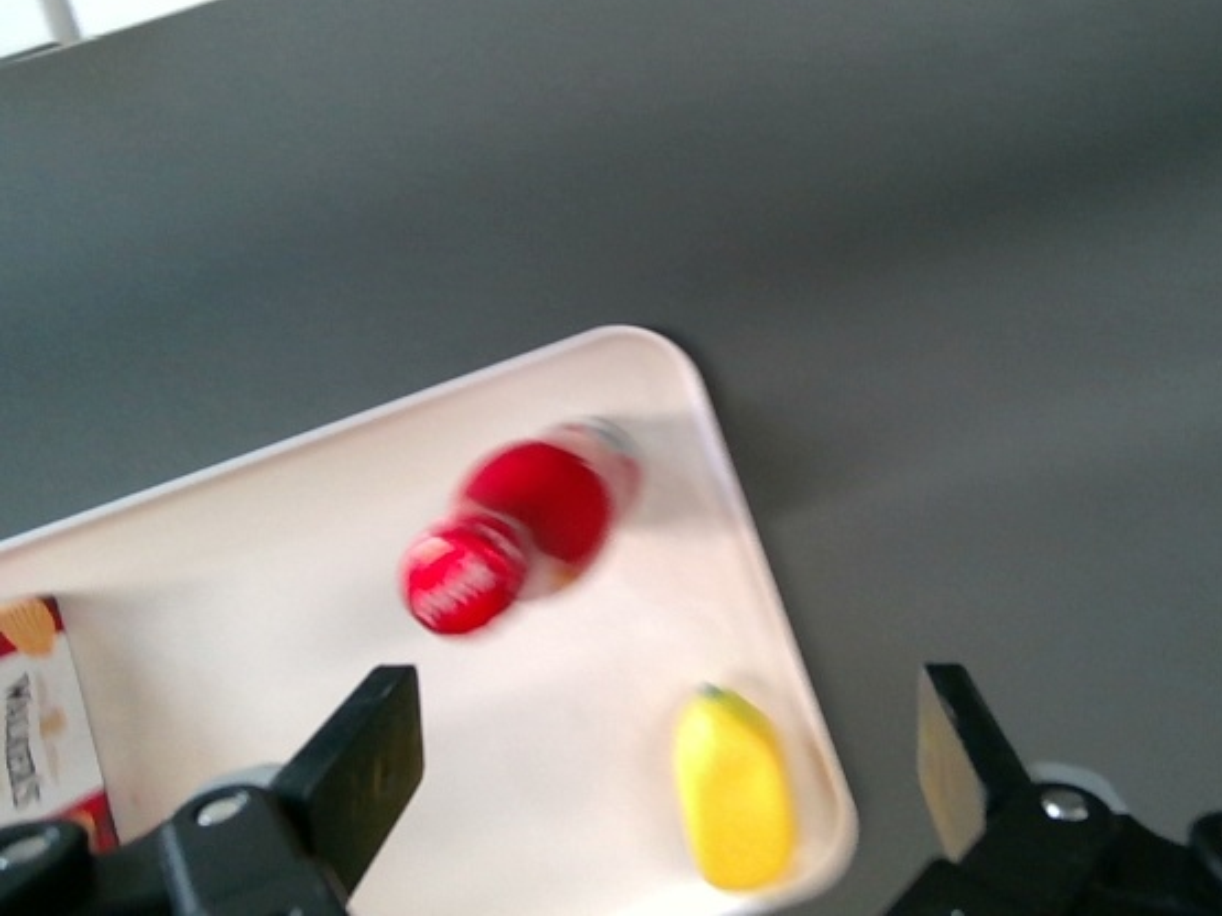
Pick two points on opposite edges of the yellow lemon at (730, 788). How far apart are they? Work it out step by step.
Physical size: about 4.6 cm
Edge pixels: (678, 802), (787, 775)
Size in pixels = sqrt((787 - 678)^2 + (802 - 775)^2) = 112 px
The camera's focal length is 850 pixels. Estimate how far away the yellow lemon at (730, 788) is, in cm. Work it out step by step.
Distance from the camera = focal length * physical size / size in pixels = 850 * 4.6 / 112 = 34.9 cm
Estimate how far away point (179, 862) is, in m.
0.088
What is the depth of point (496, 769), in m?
0.378
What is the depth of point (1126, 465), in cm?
37.7
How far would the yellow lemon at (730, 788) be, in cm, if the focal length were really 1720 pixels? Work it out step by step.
Distance from the camera = focal length * physical size / size in pixels = 1720 * 4.6 / 112 = 70.6 cm
